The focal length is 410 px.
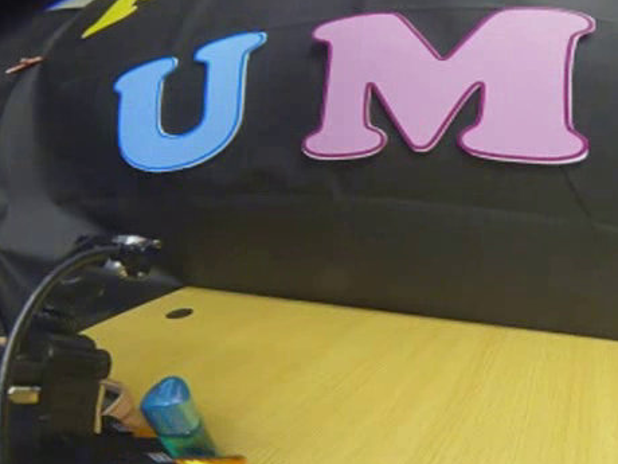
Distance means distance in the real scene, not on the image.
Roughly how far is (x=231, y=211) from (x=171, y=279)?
0.272 meters

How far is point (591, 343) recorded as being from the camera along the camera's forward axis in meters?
0.447

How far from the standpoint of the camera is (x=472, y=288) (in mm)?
556

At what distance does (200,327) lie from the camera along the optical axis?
69.2 centimetres

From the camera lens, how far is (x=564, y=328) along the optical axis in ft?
1.605

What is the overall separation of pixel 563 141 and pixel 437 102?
17.0 centimetres

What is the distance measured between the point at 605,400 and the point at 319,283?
1.640 ft

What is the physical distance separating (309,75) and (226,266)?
44.5 centimetres

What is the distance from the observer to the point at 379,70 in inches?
20.65

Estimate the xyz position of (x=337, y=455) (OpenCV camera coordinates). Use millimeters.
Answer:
(15, 221, 313)

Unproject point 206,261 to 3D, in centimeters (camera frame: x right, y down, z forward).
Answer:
(-22.3, 5.3, 84.7)

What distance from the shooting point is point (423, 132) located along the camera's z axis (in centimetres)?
52.0

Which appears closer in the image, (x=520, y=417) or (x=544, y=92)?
(x=520, y=417)

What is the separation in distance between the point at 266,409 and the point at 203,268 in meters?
0.503

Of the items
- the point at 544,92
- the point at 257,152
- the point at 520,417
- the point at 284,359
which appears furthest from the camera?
the point at 257,152

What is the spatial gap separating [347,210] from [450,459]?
433 millimetres

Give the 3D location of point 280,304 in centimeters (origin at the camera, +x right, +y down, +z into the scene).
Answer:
(-5.4, 14.8, 74.6)

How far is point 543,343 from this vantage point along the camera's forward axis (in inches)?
18.45

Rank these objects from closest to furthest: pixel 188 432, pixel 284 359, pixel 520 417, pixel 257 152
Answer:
pixel 188 432 → pixel 520 417 → pixel 284 359 → pixel 257 152

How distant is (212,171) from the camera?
74.7 cm

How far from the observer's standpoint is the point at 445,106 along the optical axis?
1.618 feet

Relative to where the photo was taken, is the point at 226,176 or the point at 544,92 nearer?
the point at 544,92
